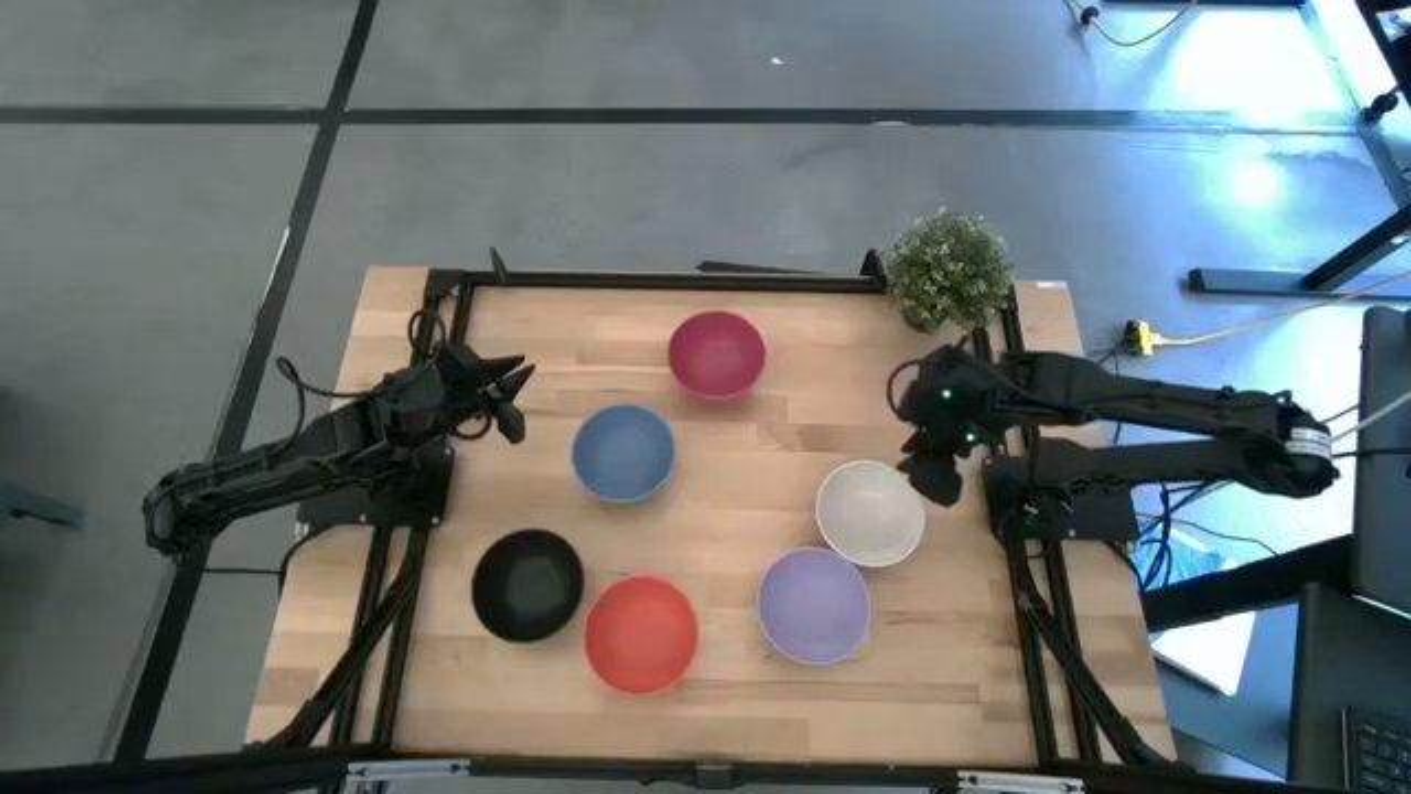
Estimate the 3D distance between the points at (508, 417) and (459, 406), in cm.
6.8
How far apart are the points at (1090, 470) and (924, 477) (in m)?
0.22
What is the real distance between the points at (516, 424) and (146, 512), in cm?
45.2
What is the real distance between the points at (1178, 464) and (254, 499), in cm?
111.1
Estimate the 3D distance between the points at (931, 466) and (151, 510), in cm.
94.6
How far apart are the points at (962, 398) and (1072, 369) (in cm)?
11.6
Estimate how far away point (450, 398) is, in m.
0.90
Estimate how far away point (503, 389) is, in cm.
93.1
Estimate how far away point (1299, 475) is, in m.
0.70
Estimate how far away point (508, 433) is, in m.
0.91
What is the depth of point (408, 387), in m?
0.81
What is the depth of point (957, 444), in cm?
86.9
